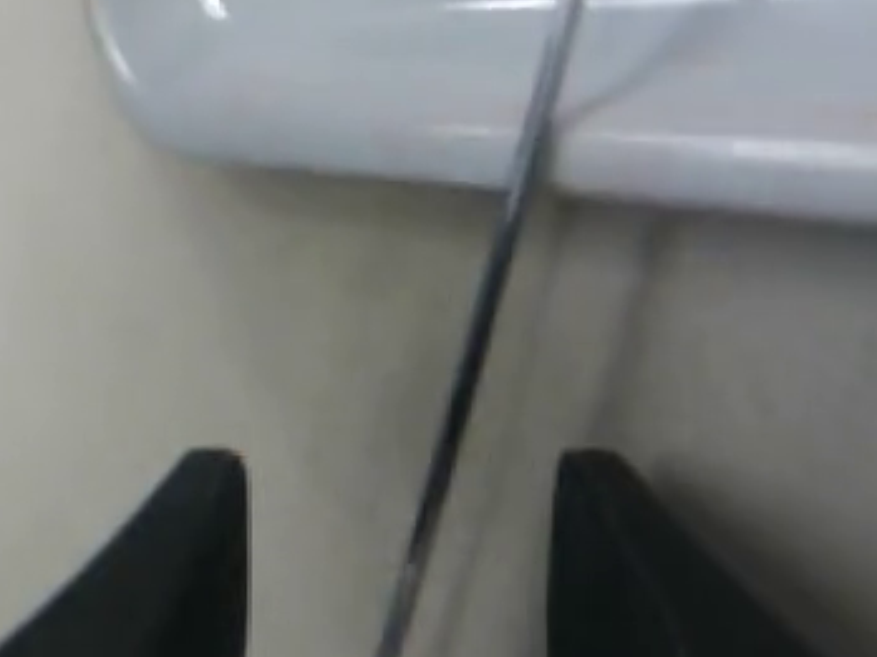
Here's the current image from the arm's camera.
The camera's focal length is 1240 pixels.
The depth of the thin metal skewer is thirteen centimetres.
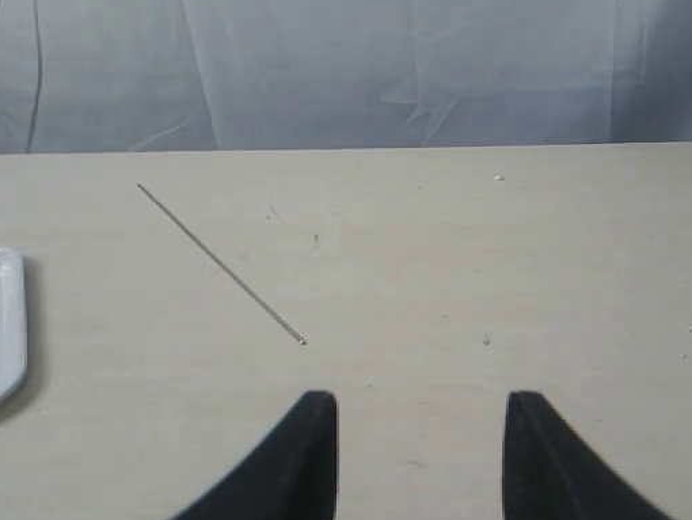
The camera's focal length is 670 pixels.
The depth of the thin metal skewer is forty-five centimetres.
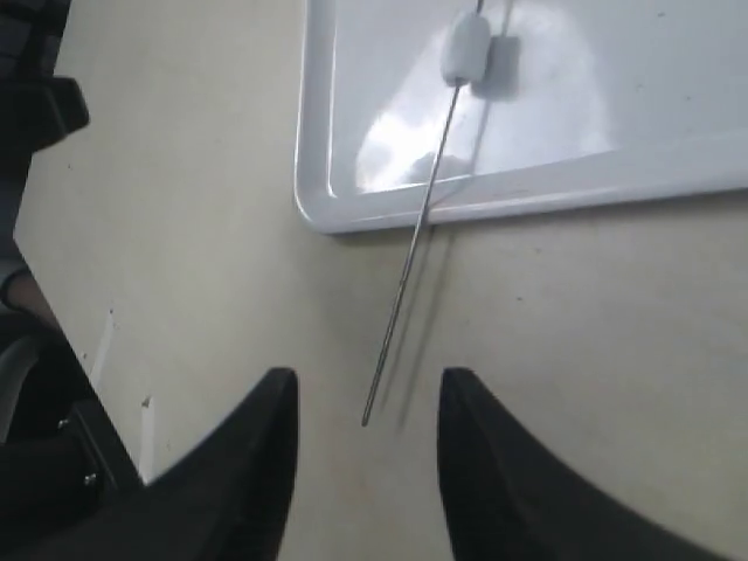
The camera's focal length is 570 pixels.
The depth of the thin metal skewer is twenty-five centimetres.
